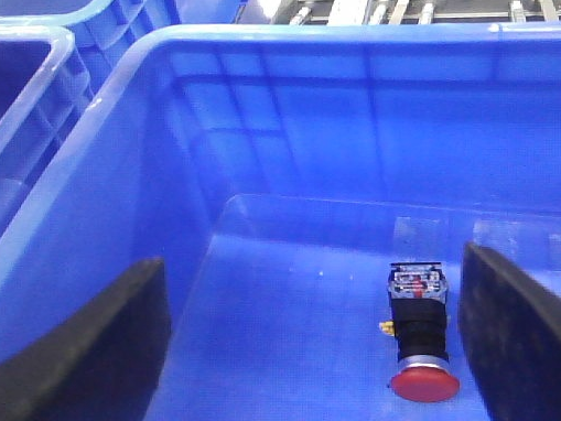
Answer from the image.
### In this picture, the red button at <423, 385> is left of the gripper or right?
I'm going with right.

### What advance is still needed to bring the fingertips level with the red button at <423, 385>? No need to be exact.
About 13 cm, forward only.

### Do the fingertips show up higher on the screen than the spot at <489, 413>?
Yes.

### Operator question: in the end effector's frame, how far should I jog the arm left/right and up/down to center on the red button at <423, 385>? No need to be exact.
Go 6 cm right and 16 cm down.

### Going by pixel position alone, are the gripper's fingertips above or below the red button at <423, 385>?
The gripper's fingertips appear above the red button at <423, 385> in the photo.

